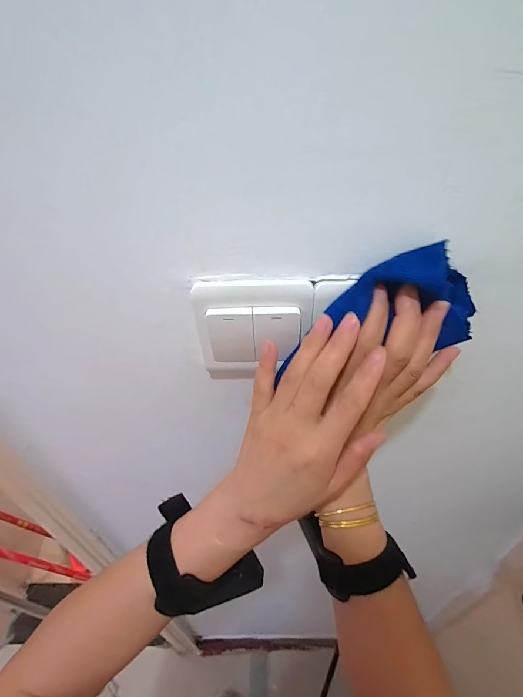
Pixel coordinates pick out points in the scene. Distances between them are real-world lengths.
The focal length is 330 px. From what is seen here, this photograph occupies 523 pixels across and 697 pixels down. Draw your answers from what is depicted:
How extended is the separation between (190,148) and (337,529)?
68.9 cm

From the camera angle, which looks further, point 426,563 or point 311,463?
point 426,563

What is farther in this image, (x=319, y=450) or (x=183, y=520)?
(x=183, y=520)

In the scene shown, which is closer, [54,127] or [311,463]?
[311,463]

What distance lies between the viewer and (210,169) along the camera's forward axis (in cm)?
69.1

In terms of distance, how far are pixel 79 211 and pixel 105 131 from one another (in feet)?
0.43

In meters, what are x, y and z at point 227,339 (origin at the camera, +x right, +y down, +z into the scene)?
(-0.026, -0.006, 0.253)

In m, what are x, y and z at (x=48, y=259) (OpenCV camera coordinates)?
(-0.311, -0.130, 0.485)

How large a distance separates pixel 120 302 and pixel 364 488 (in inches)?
19.72

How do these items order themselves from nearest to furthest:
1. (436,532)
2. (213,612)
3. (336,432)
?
(336,432) < (436,532) < (213,612)

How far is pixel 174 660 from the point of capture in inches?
42.80

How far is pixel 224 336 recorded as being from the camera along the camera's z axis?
0.822 ft

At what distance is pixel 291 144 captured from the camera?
713 millimetres

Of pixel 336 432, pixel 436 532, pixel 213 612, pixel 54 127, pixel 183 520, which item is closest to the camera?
pixel 336 432

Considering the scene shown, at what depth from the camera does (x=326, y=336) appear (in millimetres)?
210

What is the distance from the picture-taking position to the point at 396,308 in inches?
8.39

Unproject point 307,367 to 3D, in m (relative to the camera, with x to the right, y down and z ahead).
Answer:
(0.029, 0.012, 0.211)

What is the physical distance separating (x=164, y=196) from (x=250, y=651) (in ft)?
4.54

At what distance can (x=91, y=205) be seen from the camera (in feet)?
1.84

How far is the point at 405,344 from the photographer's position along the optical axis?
211 mm

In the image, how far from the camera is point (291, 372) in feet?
0.70

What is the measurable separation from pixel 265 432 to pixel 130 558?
157 mm

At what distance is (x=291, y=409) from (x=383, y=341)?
0.07m
